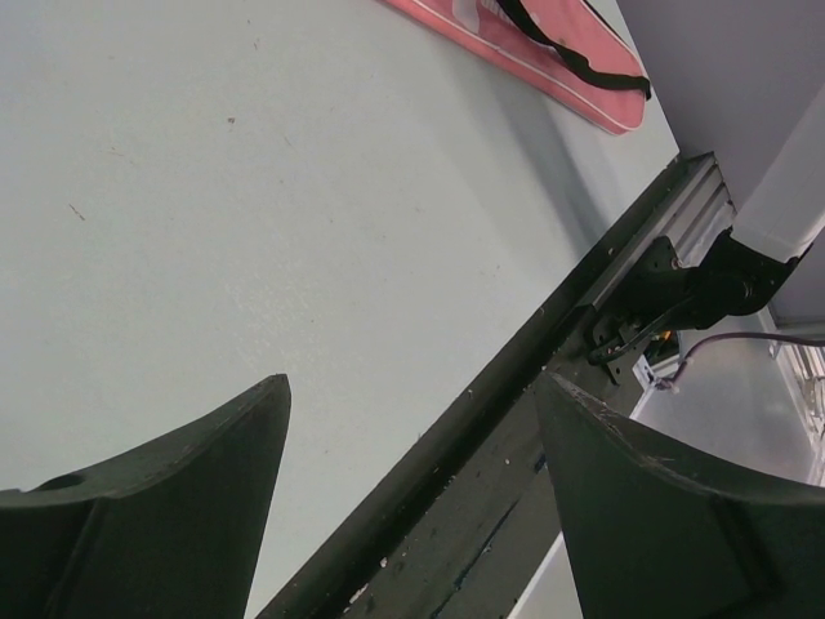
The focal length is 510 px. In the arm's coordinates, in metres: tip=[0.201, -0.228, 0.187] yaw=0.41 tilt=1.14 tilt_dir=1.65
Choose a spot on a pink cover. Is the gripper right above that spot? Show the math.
Pink cover: pixel (477, 25)
Where the gripper would land: (238, 381)
Offset right in the image ≈ 0.185 m
Offset up in the image ≈ 0.307 m
Image right, in the arm's axes = (cos(yaw), sin(yaw)) = (cos(0.41), sin(0.41)) = (0.917, 0.399)
Image up, in the arm's axes = (-sin(yaw), cos(yaw)) = (-0.399, 0.917)
Move = offset right × image right + offset up × image up = 0.185 × (0.917, 0.399) + 0.307 × (-0.399, 0.917) = (0.047, 0.355) m
Target = tip + move = (0.201, -0.228) + (0.047, 0.355) = (0.248, 0.127) m
Length of the move = √(0.047² + 0.355²) = 0.358 m
Lined up (within 0.02 m)? 0.358 ≥ 0.02, so no
